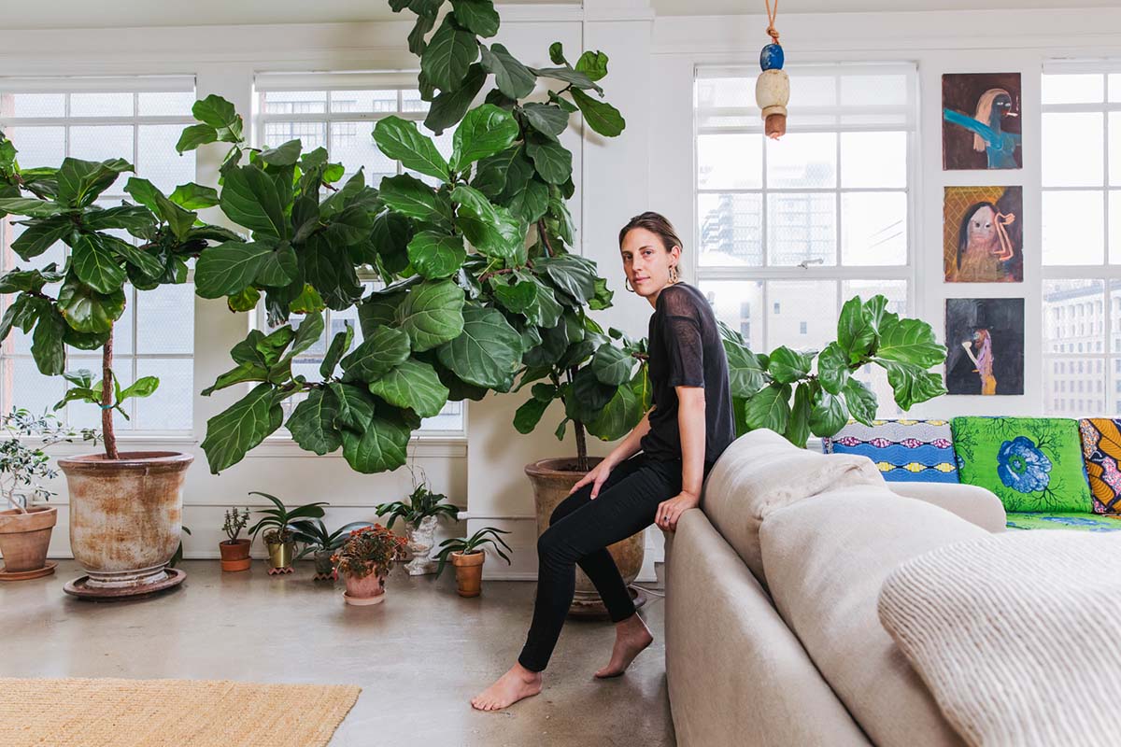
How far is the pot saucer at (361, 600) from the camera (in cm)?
305.7
